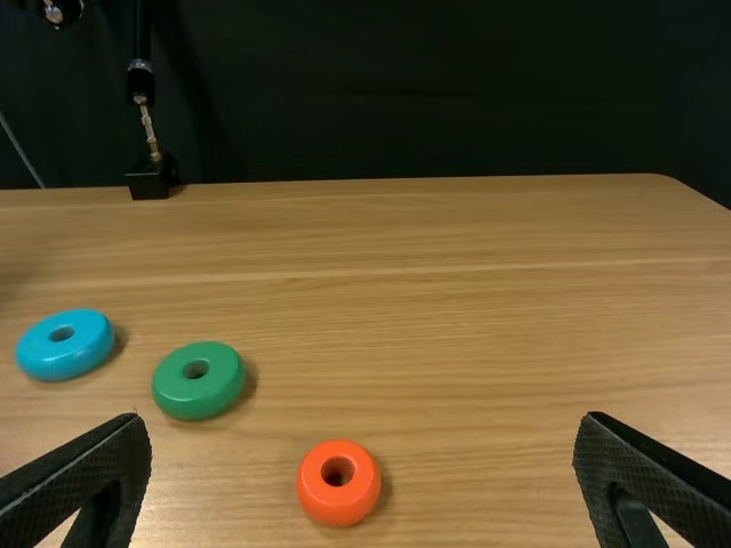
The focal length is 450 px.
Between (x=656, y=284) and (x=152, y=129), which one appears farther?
(x=152, y=129)

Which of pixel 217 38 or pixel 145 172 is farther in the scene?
pixel 217 38

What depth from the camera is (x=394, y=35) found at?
0.593m

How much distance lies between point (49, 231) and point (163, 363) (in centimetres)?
31.7

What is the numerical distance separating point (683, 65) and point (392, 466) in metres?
0.691

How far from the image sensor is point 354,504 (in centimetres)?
21.2

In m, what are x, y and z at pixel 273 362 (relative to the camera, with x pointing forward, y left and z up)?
(0.319, 0.061, -0.062)

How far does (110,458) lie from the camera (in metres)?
0.082

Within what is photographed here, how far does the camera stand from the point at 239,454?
0.843 feet

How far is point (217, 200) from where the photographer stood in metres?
0.556

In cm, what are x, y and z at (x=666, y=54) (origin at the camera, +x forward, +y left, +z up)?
(60.2, -42.3, 30.5)

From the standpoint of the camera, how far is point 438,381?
0.993 feet

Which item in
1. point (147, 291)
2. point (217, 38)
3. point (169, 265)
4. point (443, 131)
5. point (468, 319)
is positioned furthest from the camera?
point (443, 131)

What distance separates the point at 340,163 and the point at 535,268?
36.9 cm

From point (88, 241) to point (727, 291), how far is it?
0.622 meters

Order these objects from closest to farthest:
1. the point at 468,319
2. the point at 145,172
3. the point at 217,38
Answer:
the point at 468,319
the point at 145,172
the point at 217,38

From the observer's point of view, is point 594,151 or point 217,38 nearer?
point 217,38

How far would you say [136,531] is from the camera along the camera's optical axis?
0.221 meters

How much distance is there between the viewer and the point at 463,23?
0.584 m

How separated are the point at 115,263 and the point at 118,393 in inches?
7.24

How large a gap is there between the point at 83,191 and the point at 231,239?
26.8 centimetres

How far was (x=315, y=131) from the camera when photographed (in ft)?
2.163

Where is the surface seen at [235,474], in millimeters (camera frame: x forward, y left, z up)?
(247, 68, -111)
